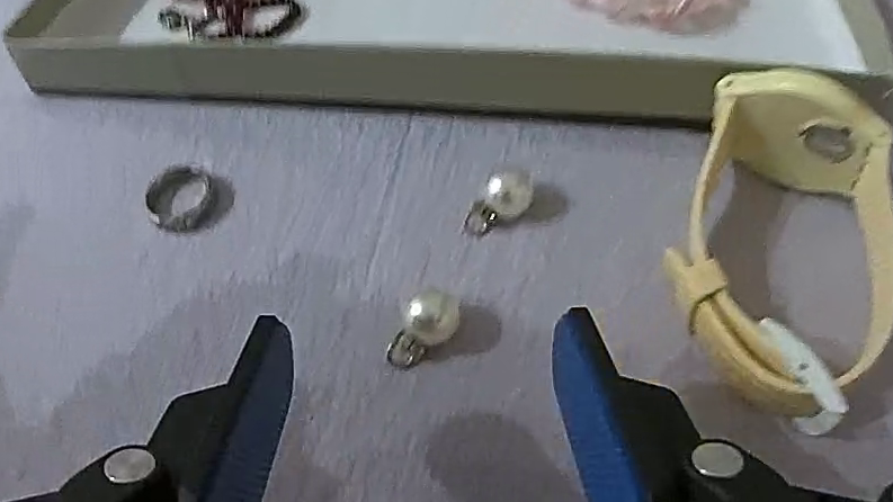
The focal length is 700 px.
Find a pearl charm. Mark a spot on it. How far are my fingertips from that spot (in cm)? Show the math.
Where the fingertips would meet: at (430, 346), depth ~ 12.9 cm
Pearl charm: at (428, 320), depth ~ 15.3 cm
Forward = object depth - fingertip depth = 15.3 - 12.9 = 2.4 cm
Right of the fingertips ~ 0.0 cm
Down from the fingertips ~ 0.1 cm
Distance = sqrt(forward**2 + right**2 + down**2) = sqrt(2.4**2 + 0.0**2 + 0.1**2) = 2.4 cm
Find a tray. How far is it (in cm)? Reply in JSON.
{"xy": [428, 10], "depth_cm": 24.3}
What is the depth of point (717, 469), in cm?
7.0
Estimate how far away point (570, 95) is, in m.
0.189
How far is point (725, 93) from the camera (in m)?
0.158
